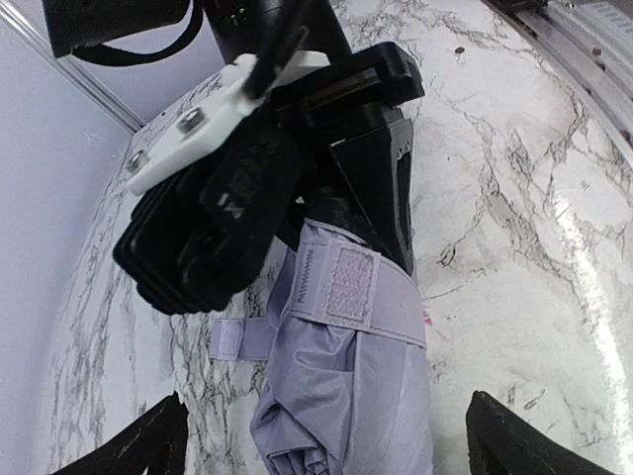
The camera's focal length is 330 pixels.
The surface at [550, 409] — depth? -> 112 mm
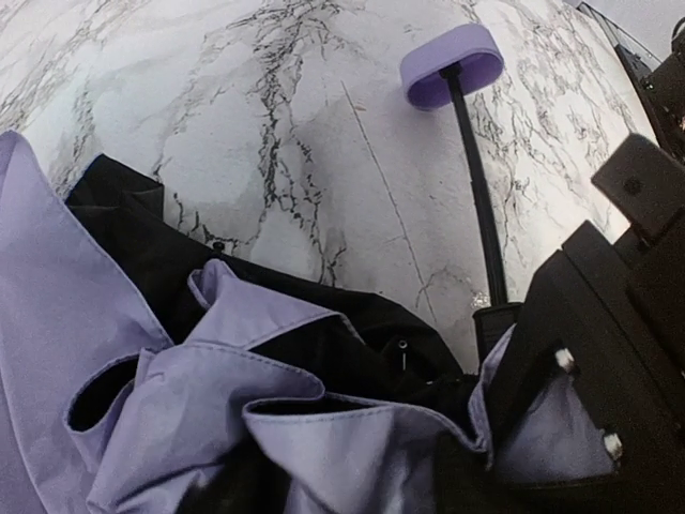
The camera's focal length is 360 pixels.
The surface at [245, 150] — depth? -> 145 mm
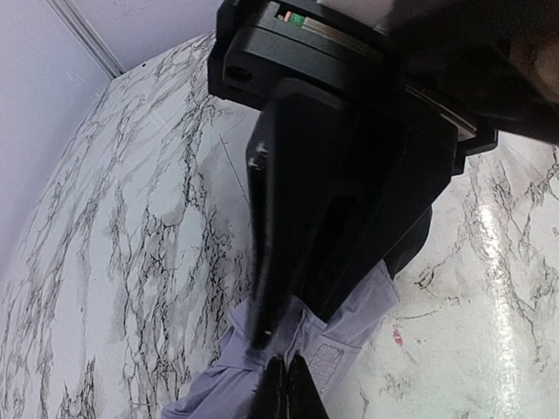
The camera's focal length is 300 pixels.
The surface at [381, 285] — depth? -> 110 mm
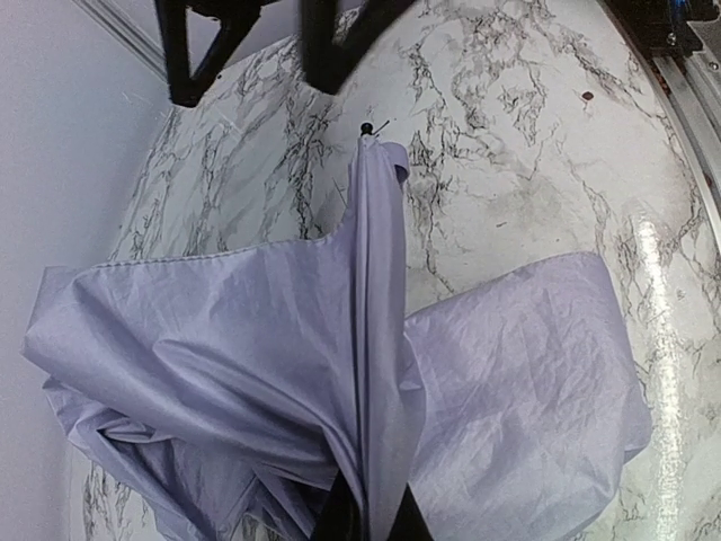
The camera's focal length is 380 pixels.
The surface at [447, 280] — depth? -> 252 mm
